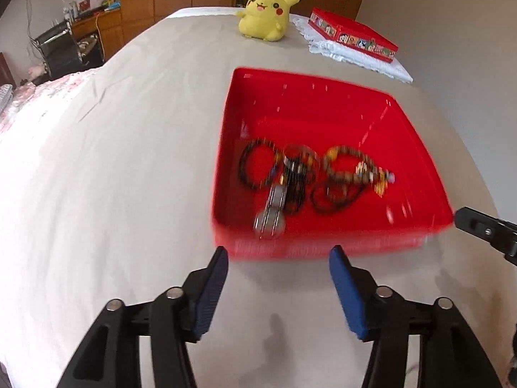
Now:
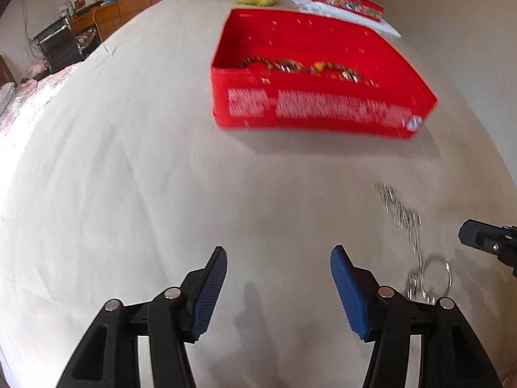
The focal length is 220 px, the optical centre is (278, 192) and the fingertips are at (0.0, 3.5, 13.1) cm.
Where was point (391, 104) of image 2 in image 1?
[406, 231]
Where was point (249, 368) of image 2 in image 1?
out of view
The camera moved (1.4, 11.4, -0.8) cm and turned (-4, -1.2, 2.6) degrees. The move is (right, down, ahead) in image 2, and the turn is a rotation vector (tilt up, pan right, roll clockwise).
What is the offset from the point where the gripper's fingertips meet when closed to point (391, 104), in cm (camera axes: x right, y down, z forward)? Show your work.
In image 1: (406, 231)
Lens distortion: too large to triangulate
Depth by eye ≈ 19.2 cm
Right of the camera ≈ 11.6 cm
Down from the camera ≈ -9.1 cm
From the fingertips = (right, down, depth) - fingertips = (11.6, -9.1, 19.2) - (0.0, 3.5, 13.1) = (11.6, -12.6, 6.1) cm
Between the fingers? no
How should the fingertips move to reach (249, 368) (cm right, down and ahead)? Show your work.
In image 1: out of view, so can't triangulate
Depth by eye ≈ 11.4 cm
Right of the camera ≈ -2.0 cm
Down from the camera ≈ 12.0 cm
From the fingertips = (right, down, depth) - fingertips = (-2.0, 12.0, 11.4) - (0.0, 3.5, 13.1) = (-2.0, 8.5, -1.7) cm
Between the fingers? no
